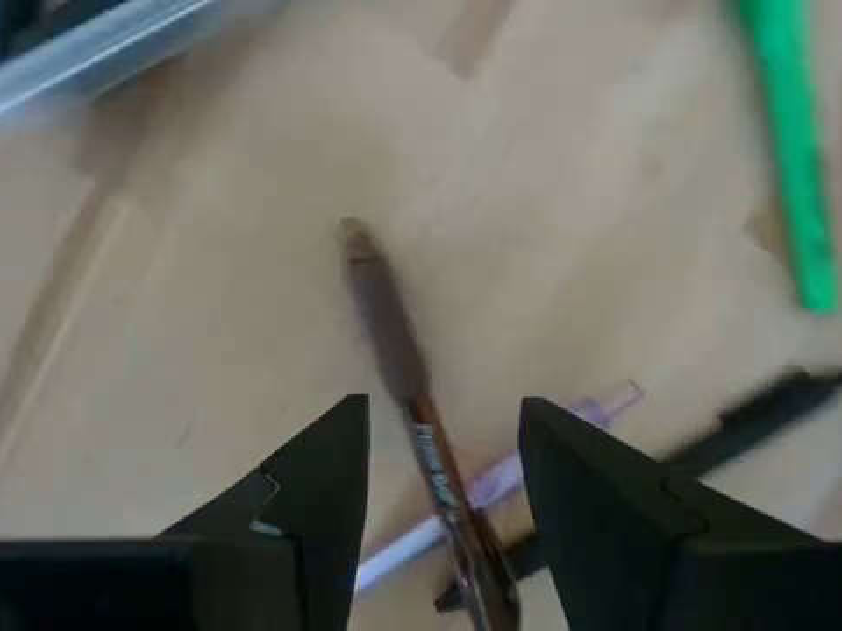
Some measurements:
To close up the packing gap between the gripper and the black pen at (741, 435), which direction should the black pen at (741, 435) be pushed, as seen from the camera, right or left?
Left
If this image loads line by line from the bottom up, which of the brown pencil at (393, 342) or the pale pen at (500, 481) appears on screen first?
The pale pen
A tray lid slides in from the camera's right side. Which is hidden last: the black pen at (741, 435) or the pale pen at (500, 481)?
The pale pen
